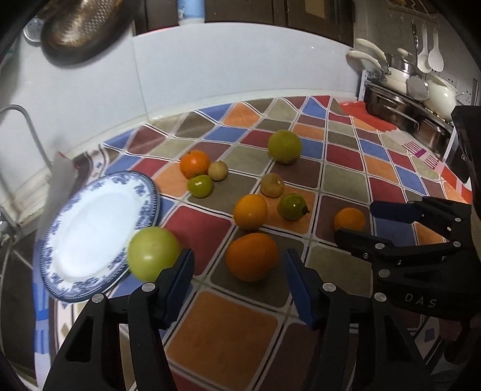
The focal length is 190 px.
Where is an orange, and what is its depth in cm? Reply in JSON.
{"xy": [251, 255], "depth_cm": 12.8}
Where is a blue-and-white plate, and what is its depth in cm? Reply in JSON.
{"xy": [89, 235], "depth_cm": 18.4}
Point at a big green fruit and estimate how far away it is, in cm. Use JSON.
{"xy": [154, 249], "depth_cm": 12.5}
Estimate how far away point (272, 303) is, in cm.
13.2
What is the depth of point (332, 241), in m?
0.17
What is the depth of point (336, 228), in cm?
16.5
